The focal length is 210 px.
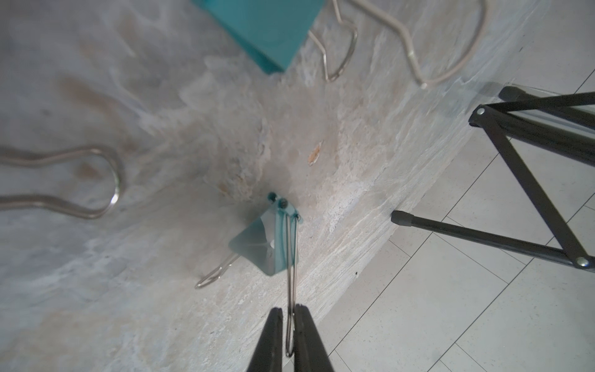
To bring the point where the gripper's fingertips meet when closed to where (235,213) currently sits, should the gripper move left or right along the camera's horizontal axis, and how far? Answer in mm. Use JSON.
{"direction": "left", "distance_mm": 25}

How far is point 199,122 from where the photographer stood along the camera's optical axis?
6.3 centimetres

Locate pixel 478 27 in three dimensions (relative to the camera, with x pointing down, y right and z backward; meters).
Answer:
(-0.113, 0.136, -0.149)

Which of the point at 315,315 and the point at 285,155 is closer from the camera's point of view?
the point at 285,155

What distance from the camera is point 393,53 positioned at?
4.11 inches

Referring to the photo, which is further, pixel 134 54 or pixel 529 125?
pixel 529 125

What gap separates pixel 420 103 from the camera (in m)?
0.156

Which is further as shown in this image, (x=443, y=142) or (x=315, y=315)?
(x=315, y=315)

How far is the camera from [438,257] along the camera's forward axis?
406mm

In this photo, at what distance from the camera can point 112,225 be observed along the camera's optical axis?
6.3 centimetres

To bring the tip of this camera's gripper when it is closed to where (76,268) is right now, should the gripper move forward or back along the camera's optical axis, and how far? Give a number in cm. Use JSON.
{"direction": "back", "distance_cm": 3.2}

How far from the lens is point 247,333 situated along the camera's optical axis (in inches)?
7.33

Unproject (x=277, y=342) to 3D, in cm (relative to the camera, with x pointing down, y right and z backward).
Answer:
(4.6, -0.4, -7.1)

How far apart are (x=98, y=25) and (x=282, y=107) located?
5.2 cm

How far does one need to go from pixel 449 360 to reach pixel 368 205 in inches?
14.34

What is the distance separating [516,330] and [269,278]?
0.452 meters

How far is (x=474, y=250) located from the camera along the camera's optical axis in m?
0.386

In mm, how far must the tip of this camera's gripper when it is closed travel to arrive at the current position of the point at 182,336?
72

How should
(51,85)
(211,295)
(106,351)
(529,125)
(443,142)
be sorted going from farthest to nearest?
(443,142)
(529,125)
(211,295)
(106,351)
(51,85)

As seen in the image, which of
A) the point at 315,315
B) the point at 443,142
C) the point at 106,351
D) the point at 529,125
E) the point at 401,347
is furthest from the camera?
the point at 401,347

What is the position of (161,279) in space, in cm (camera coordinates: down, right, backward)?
(3.2, -5.3, -8.8)

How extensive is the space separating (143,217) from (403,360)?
505 mm

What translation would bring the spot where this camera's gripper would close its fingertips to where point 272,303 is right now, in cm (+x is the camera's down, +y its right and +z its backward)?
(3.7, -1.5, -8.9)

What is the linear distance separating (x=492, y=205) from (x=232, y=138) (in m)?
0.511

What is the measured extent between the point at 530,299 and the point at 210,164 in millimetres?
526

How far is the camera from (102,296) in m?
0.074

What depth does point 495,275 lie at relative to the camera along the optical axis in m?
0.366
